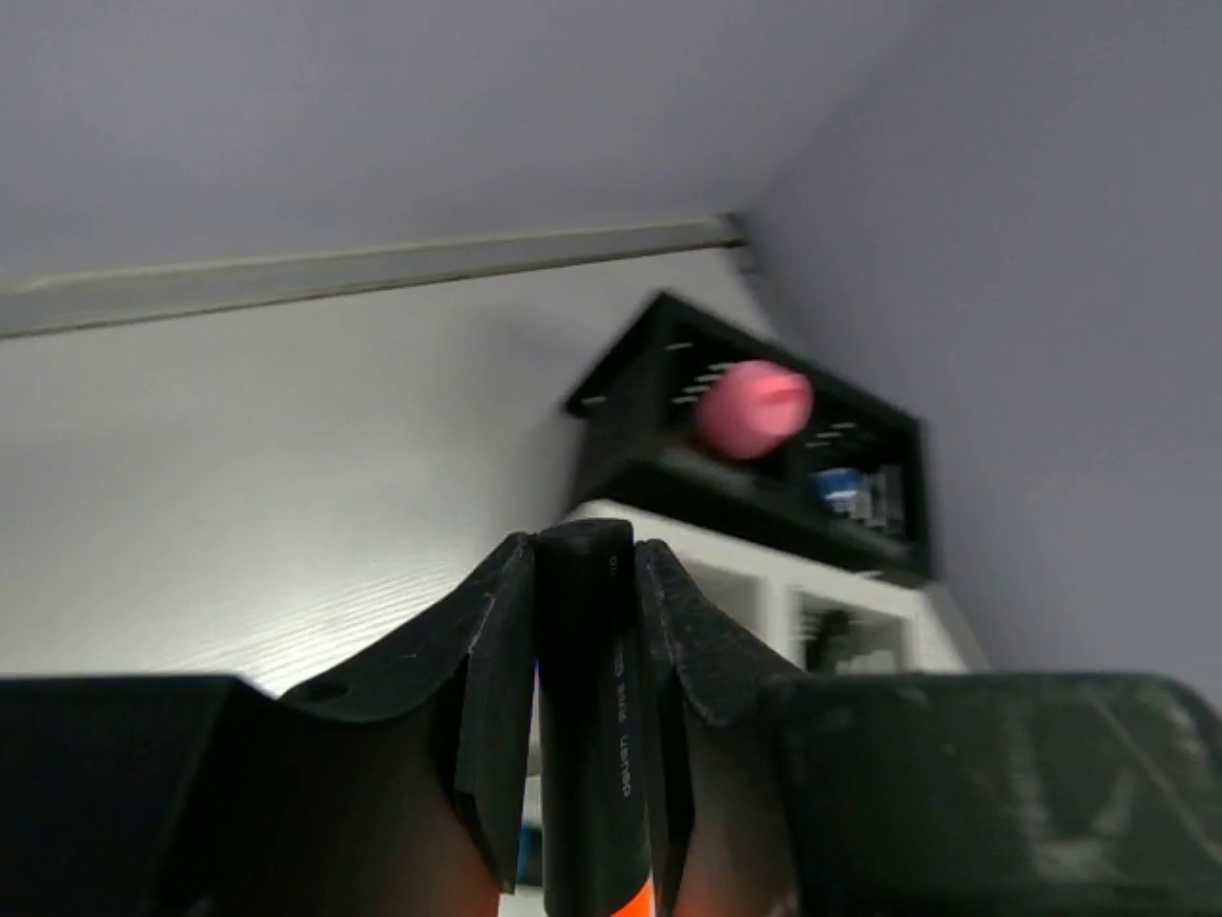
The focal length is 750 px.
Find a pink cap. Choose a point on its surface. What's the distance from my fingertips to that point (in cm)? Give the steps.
Where the fingertips would meet: pixel (587, 551), depth: about 14.9 cm
Pink cap: pixel (757, 405), depth: about 34.9 cm
Forward = object depth - fingertip depth = 34.9 - 14.9 = 20.0 cm
Right of the fingertips: about 7.1 cm
Down from the fingertips: about -4.6 cm
Total distance = sqrt(forward^2 + right^2 + down^2) = sqrt(20.0^2 + 7.1^2 + (-4.6)^2) = 21.7 cm
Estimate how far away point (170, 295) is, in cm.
39.2
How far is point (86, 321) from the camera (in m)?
0.367
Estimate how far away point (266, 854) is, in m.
0.043
